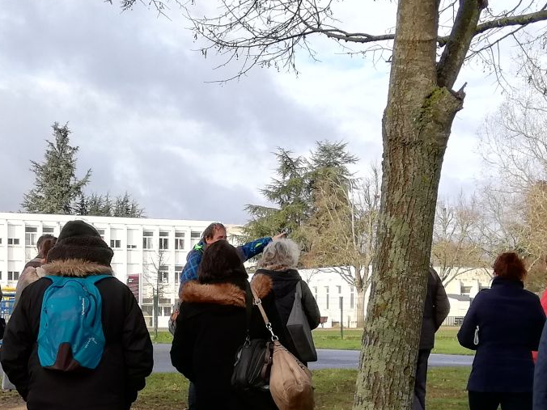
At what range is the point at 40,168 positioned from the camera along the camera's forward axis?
74.0 m

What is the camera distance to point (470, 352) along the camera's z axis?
104ft

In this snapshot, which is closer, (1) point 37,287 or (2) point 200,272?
(1) point 37,287

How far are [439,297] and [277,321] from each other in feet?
11.5

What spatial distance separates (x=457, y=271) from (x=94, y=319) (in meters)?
51.3

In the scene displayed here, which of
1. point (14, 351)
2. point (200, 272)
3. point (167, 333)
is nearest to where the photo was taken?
point (14, 351)

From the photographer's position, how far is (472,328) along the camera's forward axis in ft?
26.1

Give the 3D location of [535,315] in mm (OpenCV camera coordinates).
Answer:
(1874, 812, 7934)

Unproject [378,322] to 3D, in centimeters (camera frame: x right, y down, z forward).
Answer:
(53, 61, 554)

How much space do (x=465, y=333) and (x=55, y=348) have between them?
12.4ft

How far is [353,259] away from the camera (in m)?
50.7

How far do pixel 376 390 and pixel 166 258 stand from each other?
213 feet

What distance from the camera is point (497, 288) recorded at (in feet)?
26.7

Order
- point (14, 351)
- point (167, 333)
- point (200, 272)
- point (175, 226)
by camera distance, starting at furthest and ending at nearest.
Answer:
1. point (175, 226)
2. point (167, 333)
3. point (200, 272)
4. point (14, 351)

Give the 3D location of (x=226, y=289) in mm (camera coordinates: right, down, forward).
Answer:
(-284, 500, 6097)

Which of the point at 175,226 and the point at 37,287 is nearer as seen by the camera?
the point at 37,287

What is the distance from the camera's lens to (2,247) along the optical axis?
162 ft

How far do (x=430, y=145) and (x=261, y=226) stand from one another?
5942 cm

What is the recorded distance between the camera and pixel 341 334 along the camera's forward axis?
4415cm

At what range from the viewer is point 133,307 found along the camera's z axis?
5223 mm

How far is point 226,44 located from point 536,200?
1038 inches

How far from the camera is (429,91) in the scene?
18.4 feet
